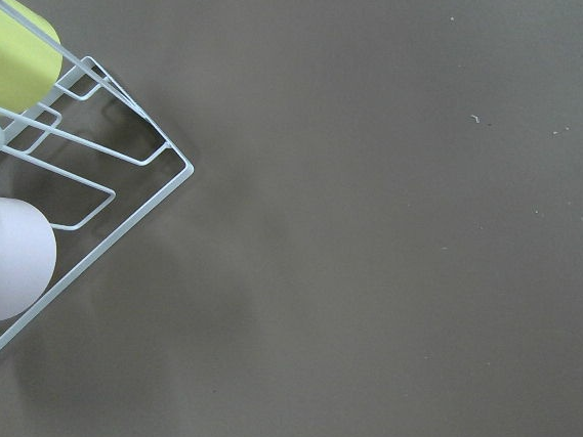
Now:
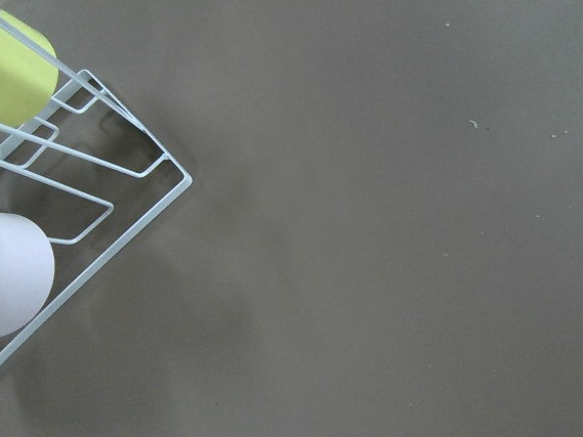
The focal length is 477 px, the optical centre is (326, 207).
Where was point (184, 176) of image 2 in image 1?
[186, 165]
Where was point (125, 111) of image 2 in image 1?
[128, 98]
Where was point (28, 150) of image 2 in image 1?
[31, 136]
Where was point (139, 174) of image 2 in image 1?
[141, 162]
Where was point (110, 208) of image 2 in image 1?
[111, 195]
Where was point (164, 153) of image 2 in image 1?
[166, 141]
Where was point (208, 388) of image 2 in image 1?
[206, 375]
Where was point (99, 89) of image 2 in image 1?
[103, 76]
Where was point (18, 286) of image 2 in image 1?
[20, 270]
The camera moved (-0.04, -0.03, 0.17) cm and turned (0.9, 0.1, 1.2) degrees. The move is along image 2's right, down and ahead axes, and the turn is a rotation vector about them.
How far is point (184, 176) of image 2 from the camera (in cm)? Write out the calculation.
Same point in image 1: (186, 165)
Lens distortion: small
Without the rotation = (186, 165) rotated by (-0.9, -0.1, -1.2) degrees = (184, 175)
Shift in y = 175 - 176 = -1 px, too small to triangulate
Estimated depth ≈ 38.1 cm
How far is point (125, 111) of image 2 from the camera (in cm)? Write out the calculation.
Same point in image 1: (128, 98)
Lens distortion: small
Without the rotation = (128, 98) rotated by (-0.9, -0.1, -1.2) degrees = (126, 110)
Shift in x = 126 - 125 = 1 px, too small to triangulate
Estimated depth ≈ 39.3 cm
